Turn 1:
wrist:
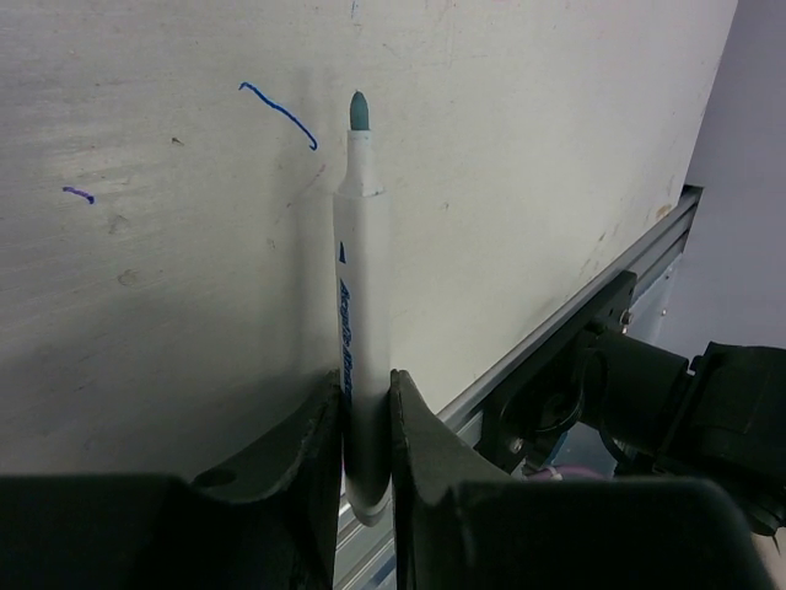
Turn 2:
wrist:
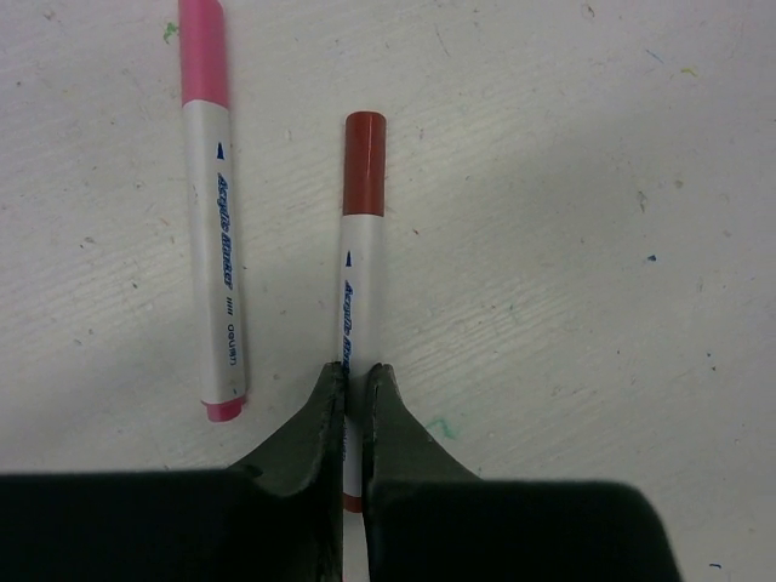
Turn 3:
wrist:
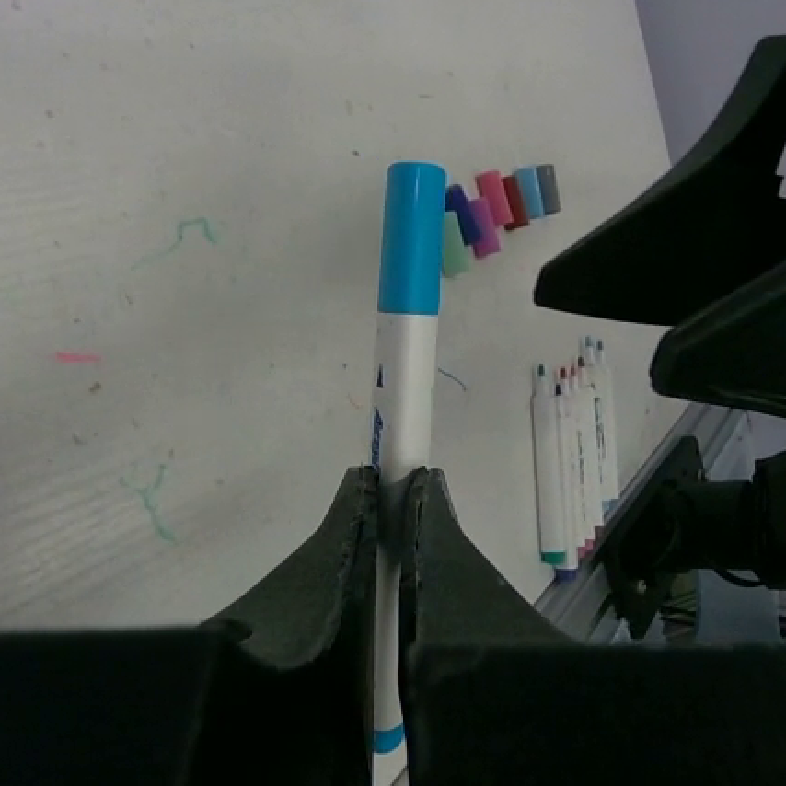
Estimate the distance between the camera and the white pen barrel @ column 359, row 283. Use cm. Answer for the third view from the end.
approximately 11 cm
